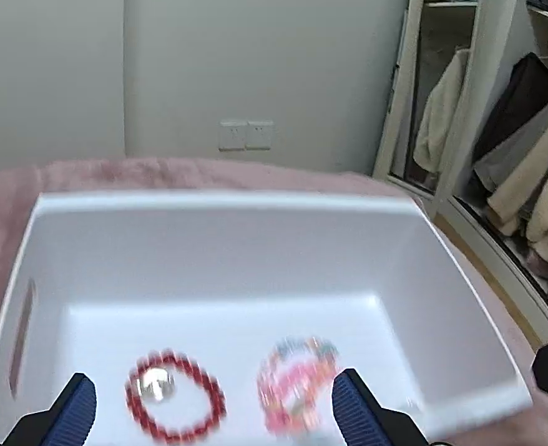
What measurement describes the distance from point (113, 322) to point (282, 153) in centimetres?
108.5

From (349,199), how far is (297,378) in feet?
0.453

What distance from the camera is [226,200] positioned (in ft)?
0.832

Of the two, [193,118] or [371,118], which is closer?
[193,118]

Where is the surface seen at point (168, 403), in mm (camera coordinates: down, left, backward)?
(120, 69, -229)

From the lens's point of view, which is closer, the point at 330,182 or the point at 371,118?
the point at 330,182

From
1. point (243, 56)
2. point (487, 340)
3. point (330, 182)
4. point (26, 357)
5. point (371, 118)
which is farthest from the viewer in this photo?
point (371, 118)

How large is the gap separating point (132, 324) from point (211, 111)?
0.941 meters

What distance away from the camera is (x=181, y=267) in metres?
0.273

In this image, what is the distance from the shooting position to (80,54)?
0.757m

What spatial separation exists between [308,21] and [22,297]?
1.101 metres

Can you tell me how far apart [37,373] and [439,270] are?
28.7 cm

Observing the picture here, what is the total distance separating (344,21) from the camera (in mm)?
1066

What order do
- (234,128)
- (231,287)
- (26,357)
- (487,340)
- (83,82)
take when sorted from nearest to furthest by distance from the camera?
1. (26,357)
2. (487,340)
3. (231,287)
4. (83,82)
5. (234,128)

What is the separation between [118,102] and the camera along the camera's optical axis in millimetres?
868

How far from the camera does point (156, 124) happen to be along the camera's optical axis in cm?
107.0

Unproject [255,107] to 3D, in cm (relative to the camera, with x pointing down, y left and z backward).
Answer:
(-36.0, 4.8, -116.3)

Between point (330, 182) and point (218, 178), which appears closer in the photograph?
point (218, 178)

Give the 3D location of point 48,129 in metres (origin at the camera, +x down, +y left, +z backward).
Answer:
(-0.257, 0.554, -0.831)

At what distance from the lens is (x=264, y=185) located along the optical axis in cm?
46.0

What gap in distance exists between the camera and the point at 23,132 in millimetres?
803

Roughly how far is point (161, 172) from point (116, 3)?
567 mm

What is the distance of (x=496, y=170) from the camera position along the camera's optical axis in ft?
4.719
